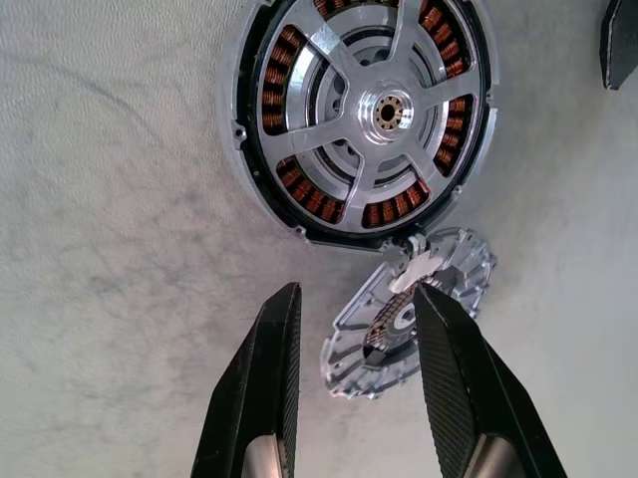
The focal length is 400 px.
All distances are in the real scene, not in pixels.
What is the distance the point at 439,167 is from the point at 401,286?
4.8cm

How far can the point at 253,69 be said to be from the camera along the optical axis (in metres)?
0.110

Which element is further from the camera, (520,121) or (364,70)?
(520,121)

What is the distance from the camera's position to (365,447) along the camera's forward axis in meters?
0.206

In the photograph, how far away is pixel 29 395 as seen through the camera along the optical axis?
4.96 inches

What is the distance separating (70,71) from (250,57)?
4.8cm

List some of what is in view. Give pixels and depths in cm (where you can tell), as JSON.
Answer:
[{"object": "lid", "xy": [410, 314]}, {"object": "spoked rotor", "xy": [372, 115], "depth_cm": 12.0}]

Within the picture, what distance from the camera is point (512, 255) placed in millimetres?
211

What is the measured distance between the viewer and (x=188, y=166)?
12.5cm

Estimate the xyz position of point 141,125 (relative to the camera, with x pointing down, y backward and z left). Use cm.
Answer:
(-3.3, -11.5, 5.0)

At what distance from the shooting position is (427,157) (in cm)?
13.9

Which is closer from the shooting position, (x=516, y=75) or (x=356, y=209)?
(x=356, y=209)

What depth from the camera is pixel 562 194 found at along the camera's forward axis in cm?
21.9

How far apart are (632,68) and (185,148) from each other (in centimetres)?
22.5

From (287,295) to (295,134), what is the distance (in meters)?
0.051

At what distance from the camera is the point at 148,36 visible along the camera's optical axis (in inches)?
4.23

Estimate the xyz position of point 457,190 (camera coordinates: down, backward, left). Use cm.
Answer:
(-1.9, -15.3, -5.6)

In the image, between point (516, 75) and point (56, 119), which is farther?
point (516, 75)
